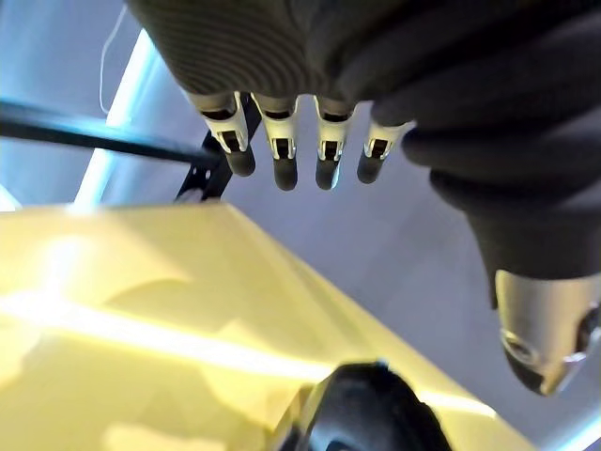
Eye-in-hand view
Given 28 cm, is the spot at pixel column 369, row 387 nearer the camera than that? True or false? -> True.
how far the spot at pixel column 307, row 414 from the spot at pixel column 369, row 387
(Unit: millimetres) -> 27 mm.
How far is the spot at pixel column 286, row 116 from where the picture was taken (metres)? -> 0.14 m.
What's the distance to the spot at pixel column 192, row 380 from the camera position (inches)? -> 6 in.
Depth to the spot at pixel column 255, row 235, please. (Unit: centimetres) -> 39 cm.
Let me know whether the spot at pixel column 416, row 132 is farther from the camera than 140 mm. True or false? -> False.
